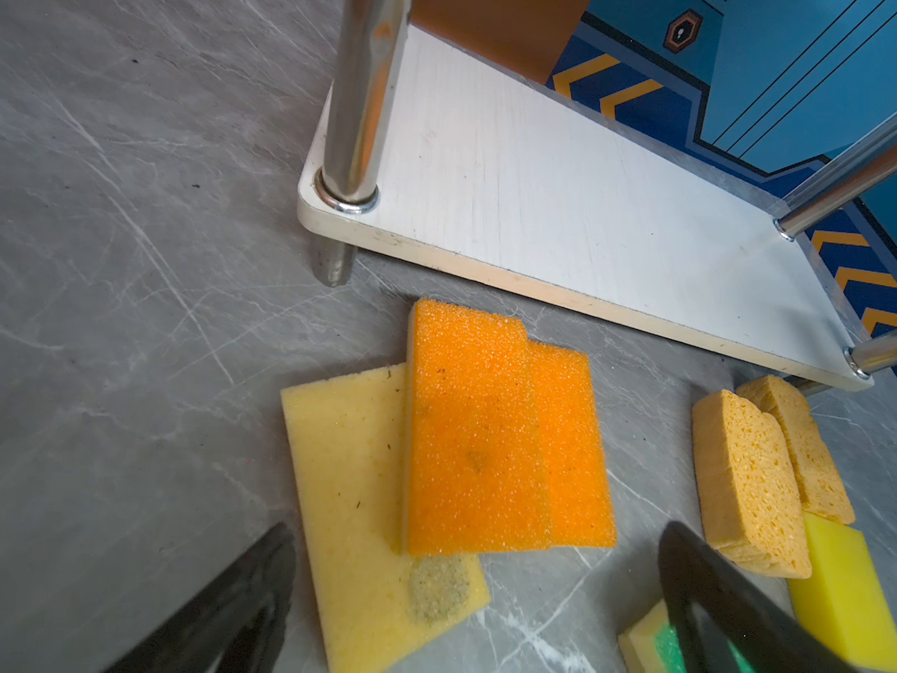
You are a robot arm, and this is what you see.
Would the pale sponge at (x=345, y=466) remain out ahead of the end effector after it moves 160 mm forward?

No

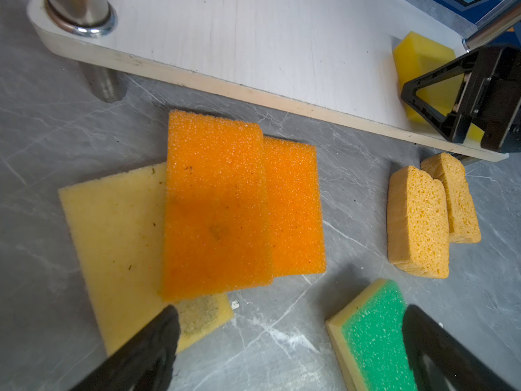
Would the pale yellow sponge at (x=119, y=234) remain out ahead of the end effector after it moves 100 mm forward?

No

